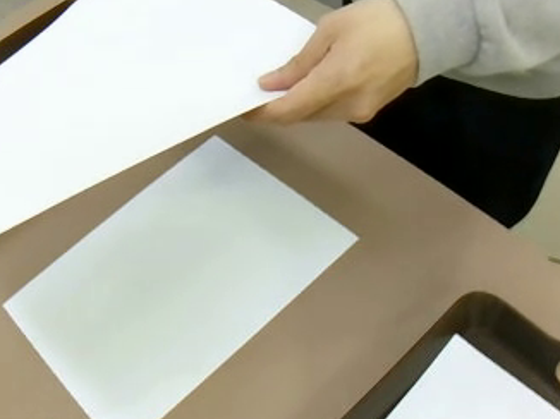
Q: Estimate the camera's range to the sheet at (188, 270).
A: 59.1 cm
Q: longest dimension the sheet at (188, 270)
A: 29.3 cm
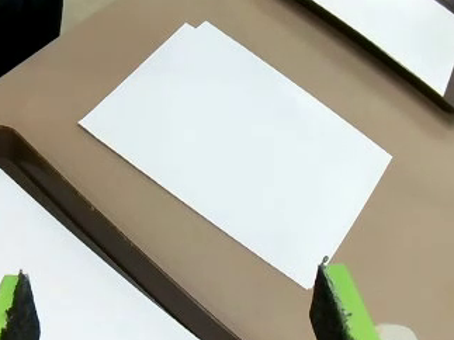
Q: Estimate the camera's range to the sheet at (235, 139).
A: 56.2 cm
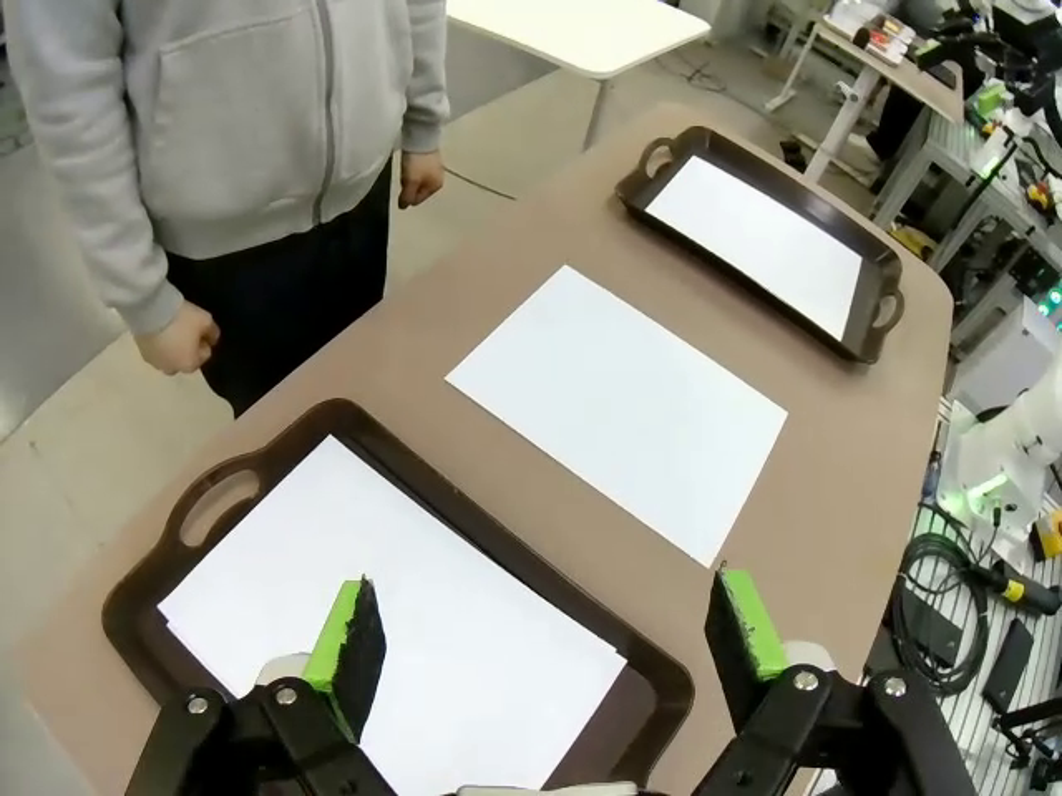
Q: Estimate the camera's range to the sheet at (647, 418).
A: 57.1 cm
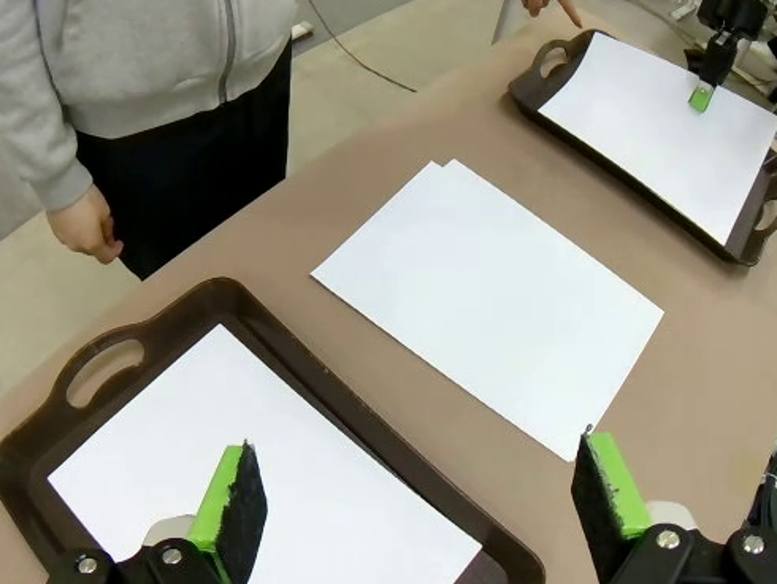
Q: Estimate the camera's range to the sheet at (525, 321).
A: 55.1 cm
